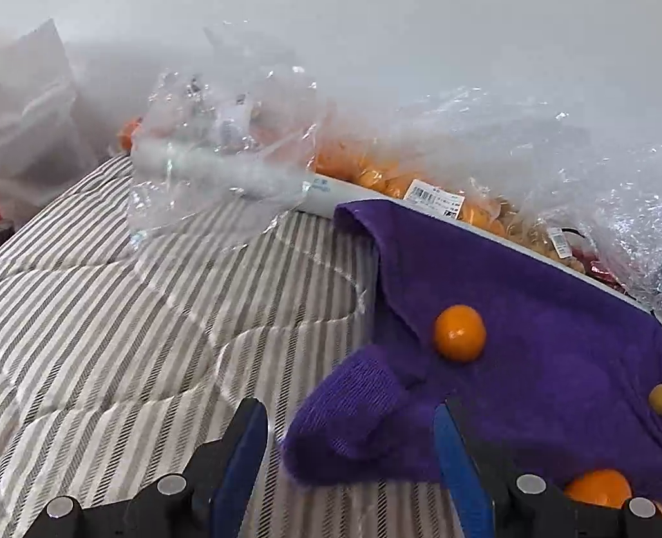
Prompt: Can the camera see the small round orange mandarin right now? Reply YES or NO.
Response: YES

Prompt: Tell me whether the surface at (371,333) is closer to the camera than the surface at (422,469). Reply YES or NO.
Response: NO

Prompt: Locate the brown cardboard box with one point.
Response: No brown cardboard box in view, so I can't say.

Prompt: Locate the deep purple terry towel and estimate the distance from the camera (mm).
Response: (538,375), 234mm

Prompt: Which of the surface at (245,377) and the surface at (505,95) is at the front, depth-wise?
Response: the surface at (245,377)

